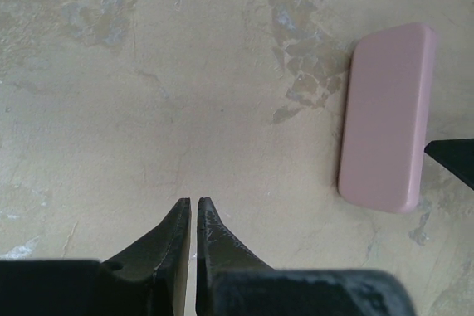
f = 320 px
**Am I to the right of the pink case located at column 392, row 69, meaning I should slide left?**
nope

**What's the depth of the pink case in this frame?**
0.279 m

